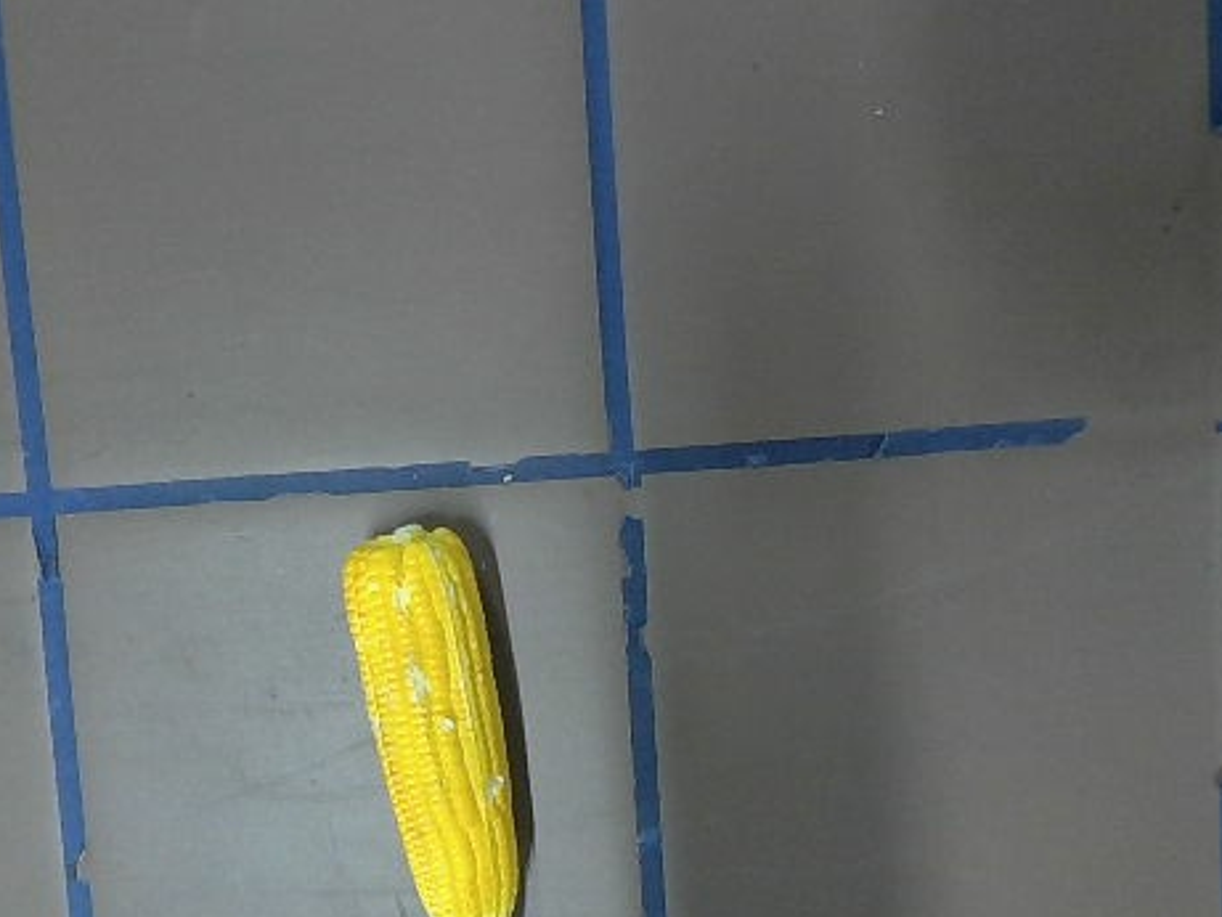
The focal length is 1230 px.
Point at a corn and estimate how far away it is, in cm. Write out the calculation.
Location: (414, 602)
Opposite edges: (385, 771), (504, 744)
Apparent size = sqrt((504 - 385)^2 + (771 - 744)^2) = 122 px
True size ≈ 4.7 cm
Depth = focal length * true size / apparent size = 1230 * 4.7 / 122 = 47.4 cm
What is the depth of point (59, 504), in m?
0.505
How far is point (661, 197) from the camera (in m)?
0.489
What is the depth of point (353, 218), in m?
0.492
